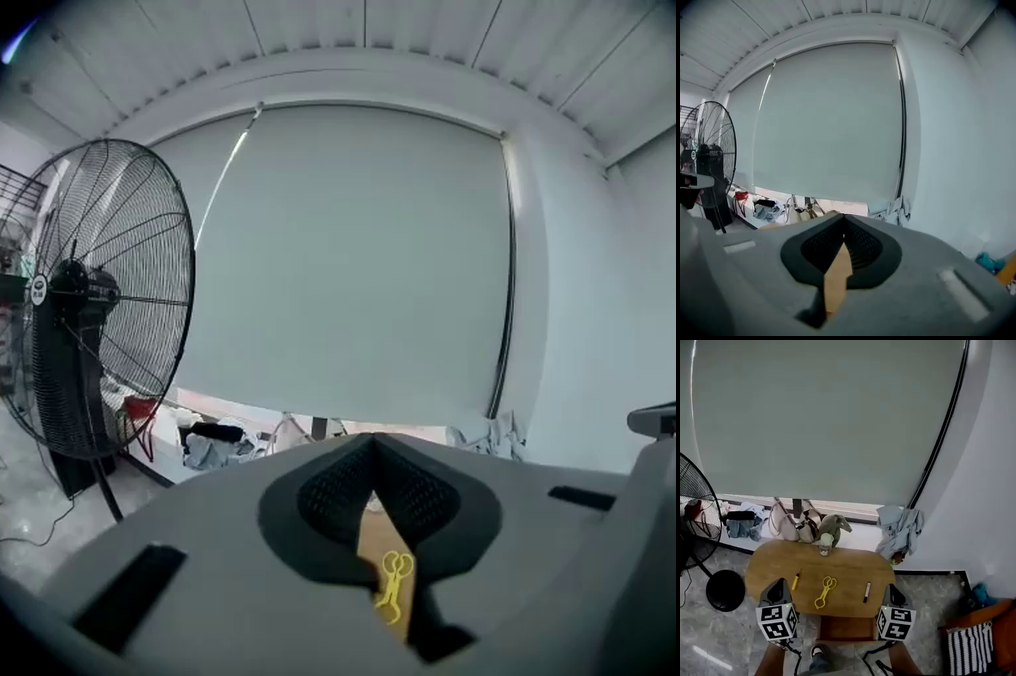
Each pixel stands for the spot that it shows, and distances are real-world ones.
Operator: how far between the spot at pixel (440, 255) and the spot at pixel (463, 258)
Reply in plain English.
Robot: 126 millimeters or so.
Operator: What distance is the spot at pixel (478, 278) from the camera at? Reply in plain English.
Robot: Somewhere near 837 millimeters.
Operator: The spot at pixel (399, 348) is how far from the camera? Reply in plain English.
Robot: About 892 millimeters from the camera.
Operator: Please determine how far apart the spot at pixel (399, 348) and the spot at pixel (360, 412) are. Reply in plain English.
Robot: Looks like 361 millimeters.
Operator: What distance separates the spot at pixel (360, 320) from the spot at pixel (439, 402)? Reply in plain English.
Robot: Approximately 569 millimeters.
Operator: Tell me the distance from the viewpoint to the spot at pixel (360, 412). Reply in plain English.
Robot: 918 millimeters or so.
